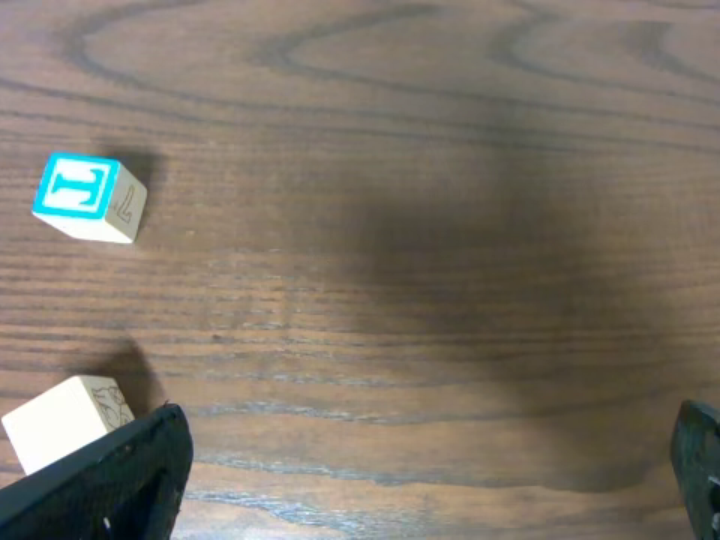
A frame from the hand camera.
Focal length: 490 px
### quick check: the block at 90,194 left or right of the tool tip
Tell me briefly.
It's left for the block at 90,194.

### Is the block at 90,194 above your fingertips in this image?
Yes.

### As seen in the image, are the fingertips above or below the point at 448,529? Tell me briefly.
In the image, the fingertips are above the point at 448,529.

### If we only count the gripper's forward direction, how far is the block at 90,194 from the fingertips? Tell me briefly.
Estimated 0.133 m.

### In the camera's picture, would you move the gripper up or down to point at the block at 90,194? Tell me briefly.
Up, in the image.

